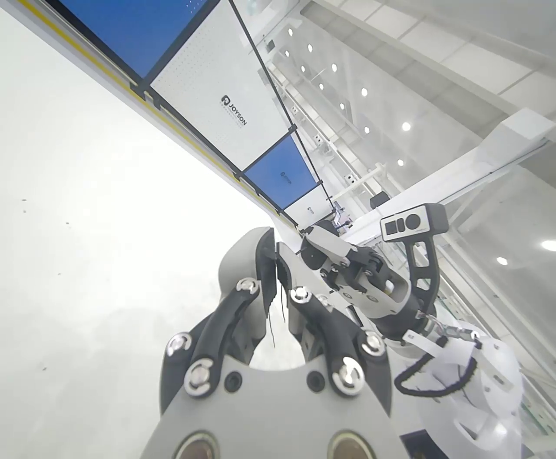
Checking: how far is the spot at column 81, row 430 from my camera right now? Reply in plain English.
Measured from the camera, the spot at column 81, row 430 is 114 mm away.

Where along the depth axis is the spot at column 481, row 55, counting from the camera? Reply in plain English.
The spot at column 481, row 55 sits 2424 mm from the camera.

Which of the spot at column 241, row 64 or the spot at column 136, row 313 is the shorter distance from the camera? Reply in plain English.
Of the two, the spot at column 241, row 64 and the spot at column 136, row 313, the one nearest the camera is the spot at column 136, row 313.

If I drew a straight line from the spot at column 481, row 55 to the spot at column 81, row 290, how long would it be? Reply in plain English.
The spot at column 81, row 290 lies at a distance from the spot at column 481, row 55 of about 4240 mm.

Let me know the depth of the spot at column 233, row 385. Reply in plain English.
The spot at column 233, row 385 lies at roughly 60 mm from the camera.

